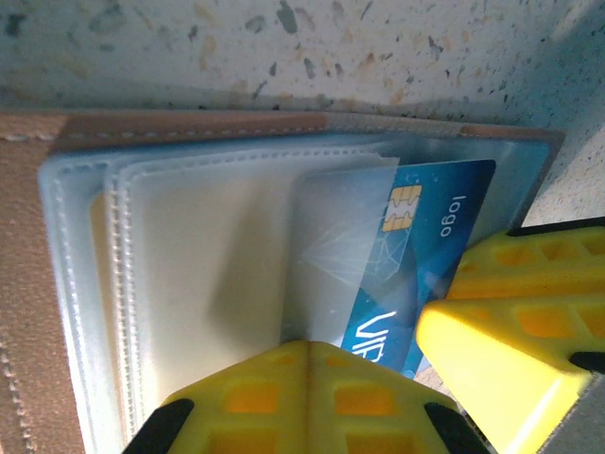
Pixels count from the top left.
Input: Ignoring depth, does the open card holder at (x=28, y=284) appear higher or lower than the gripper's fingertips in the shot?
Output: higher
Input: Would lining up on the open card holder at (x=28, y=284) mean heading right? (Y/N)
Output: N
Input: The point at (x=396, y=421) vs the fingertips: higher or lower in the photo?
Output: lower
